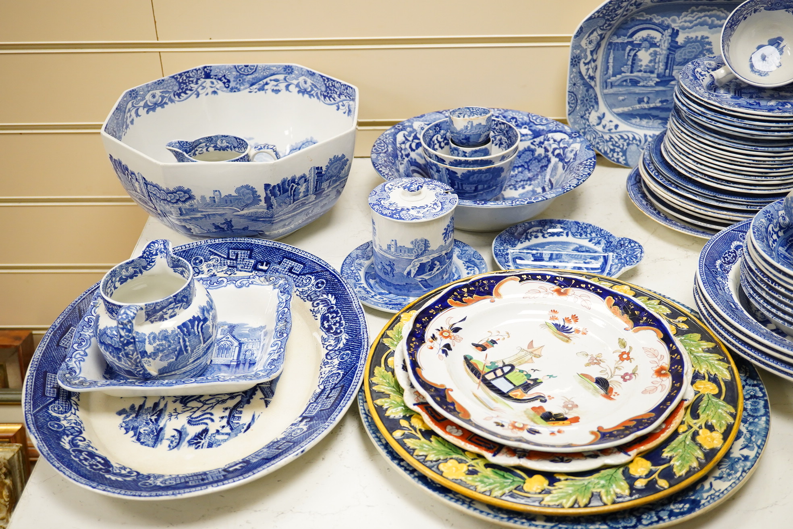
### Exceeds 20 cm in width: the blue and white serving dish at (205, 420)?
Yep.

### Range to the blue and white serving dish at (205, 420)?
70.8 cm.

